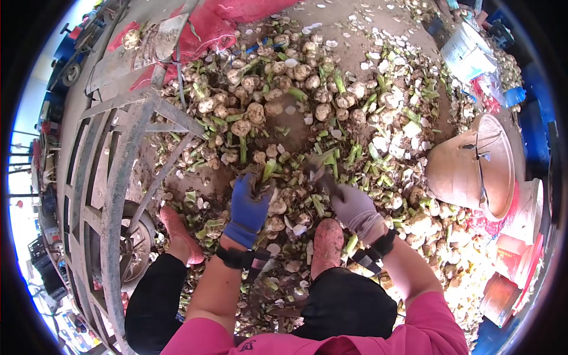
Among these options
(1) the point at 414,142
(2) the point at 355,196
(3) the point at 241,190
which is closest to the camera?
(3) the point at 241,190

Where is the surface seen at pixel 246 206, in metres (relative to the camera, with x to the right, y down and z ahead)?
(-0.073, 0.040, 0.328)

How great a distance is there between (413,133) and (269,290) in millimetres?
702

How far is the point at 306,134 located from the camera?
53.9 centimetres

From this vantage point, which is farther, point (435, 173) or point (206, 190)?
point (206, 190)

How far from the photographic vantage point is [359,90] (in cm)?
47.1

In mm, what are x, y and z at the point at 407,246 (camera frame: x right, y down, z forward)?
(233, 121, 278)

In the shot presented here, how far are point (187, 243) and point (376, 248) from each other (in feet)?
1.750

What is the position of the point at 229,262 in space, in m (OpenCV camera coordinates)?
(-0.101, 0.138, 0.289)

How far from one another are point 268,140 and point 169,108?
0.317 meters

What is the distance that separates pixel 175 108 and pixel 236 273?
390mm

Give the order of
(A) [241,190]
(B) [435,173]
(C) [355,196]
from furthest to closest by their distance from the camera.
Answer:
(B) [435,173], (C) [355,196], (A) [241,190]

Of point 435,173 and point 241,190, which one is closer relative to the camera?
point 241,190

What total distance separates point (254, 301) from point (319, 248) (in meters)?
0.310

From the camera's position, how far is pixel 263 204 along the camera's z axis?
1.097 ft

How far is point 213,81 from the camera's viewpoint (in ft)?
1.814

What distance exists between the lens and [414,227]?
1.312 ft

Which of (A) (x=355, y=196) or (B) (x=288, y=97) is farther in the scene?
(B) (x=288, y=97)

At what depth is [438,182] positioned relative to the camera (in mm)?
417

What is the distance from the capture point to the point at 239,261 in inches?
11.72

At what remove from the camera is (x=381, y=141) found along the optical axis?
0.509 metres

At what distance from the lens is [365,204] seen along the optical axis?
0.364 meters

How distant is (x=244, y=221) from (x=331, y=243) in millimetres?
284
